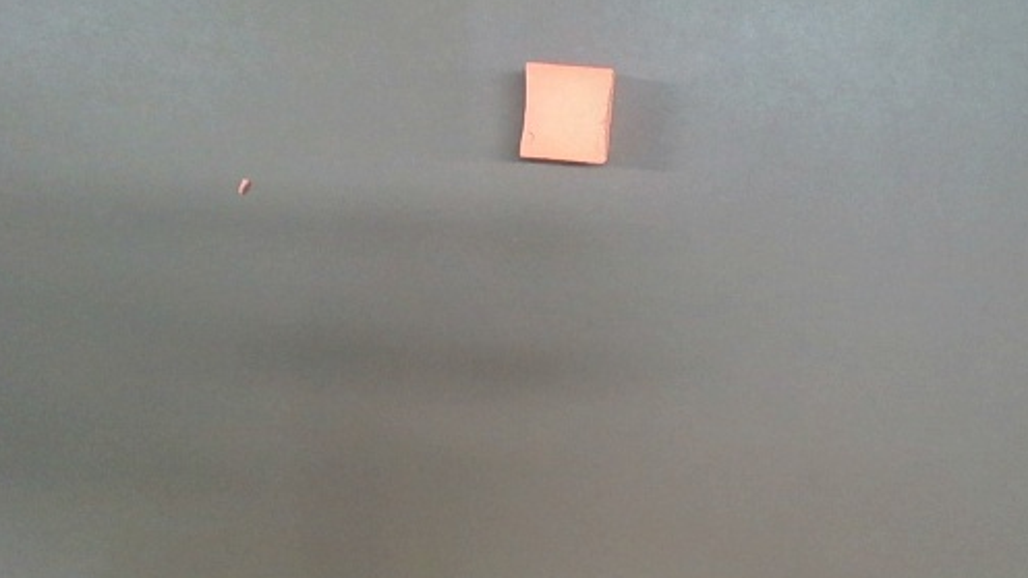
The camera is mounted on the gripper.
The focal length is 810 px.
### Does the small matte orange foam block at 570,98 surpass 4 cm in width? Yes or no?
Yes

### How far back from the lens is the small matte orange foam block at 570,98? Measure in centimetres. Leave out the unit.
54.5

